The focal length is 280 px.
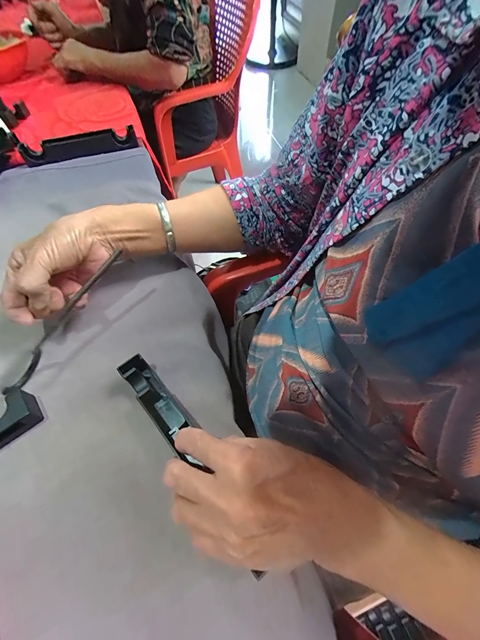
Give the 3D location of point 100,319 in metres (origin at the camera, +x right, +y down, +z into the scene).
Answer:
(-0.161, 0.000, 0.326)

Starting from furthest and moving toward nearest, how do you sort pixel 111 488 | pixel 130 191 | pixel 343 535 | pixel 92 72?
pixel 92 72, pixel 130 191, pixel 111 488, pixel 343 535

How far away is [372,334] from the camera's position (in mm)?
197

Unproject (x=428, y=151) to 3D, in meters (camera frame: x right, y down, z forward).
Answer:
(0.104, -0.093, 0.156)

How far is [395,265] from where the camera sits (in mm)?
181

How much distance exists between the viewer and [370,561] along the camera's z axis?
0.172m

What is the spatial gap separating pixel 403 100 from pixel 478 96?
0.135 ft

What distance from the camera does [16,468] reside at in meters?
0.248

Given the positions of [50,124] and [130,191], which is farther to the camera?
[50,124]

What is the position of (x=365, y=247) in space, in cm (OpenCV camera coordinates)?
(8.9, -5.2, 19.9)

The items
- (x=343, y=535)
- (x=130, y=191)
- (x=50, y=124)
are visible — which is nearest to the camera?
(x=343, y=535)

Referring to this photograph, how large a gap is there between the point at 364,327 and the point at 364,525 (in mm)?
126

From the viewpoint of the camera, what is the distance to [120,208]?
0.305 metres

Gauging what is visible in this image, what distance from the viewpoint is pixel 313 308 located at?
26.8cm

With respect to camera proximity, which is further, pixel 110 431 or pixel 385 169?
pixel 110 431

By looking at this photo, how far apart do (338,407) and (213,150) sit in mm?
961

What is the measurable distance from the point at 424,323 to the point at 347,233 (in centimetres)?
8.7

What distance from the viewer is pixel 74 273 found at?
1.012 feet

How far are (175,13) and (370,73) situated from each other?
657mm

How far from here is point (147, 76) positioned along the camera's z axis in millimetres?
656

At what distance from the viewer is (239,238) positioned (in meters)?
0.348

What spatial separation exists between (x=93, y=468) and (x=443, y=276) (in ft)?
0.971

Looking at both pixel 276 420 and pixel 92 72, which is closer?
pixel 276 420
